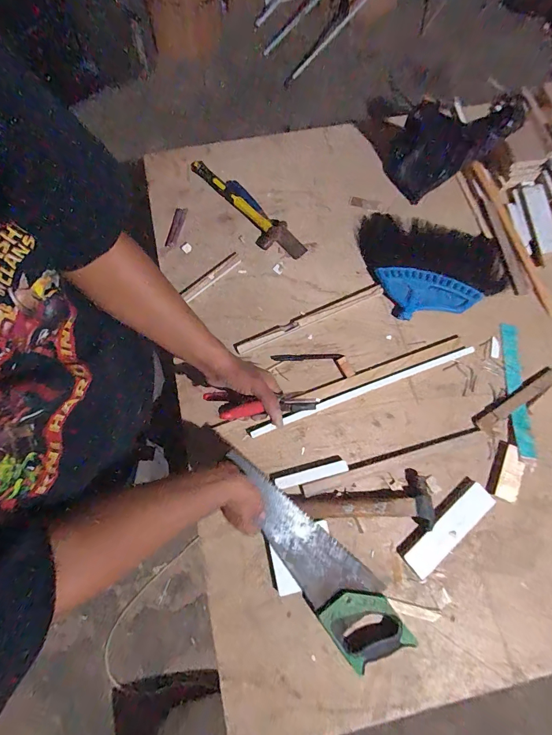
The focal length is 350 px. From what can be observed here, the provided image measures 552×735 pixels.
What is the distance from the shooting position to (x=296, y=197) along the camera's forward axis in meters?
0.806

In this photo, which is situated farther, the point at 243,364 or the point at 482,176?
the point at 482,176

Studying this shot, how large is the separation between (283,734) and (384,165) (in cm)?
111.3

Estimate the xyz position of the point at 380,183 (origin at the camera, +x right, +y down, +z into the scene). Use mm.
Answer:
(249, -445, 821)

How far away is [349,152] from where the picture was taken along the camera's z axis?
82.2 cm

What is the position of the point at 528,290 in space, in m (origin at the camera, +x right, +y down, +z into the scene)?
(0.552, -0.172, 0.790)

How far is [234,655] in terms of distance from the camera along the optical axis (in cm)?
65.0

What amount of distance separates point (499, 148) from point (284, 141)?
0.478 m

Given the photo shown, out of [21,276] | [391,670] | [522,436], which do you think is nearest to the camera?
[21,276]

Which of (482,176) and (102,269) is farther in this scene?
(482,176)

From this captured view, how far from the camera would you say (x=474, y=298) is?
776 mm

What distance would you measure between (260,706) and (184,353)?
59.3 cm

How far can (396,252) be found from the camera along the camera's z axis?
0.795 meters

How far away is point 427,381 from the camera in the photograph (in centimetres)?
74.6

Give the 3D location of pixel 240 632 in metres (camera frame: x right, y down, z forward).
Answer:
(-0.064, 0.460, 0.655)

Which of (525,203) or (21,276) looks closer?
(21,276)

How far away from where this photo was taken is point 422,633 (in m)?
0.653

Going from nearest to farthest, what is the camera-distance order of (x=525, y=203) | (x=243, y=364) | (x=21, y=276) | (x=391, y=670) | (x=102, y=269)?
(x=21, y=276), (x=102, y=269), (x=243, y=364), (x=391, y=670), (x=525, y=203)

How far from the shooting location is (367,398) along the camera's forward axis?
737mm

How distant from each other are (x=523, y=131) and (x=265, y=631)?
3.655ft

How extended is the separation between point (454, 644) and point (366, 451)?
33.3 centimetres

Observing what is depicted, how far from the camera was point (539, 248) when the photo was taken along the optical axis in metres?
0.786

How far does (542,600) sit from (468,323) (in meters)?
0.510
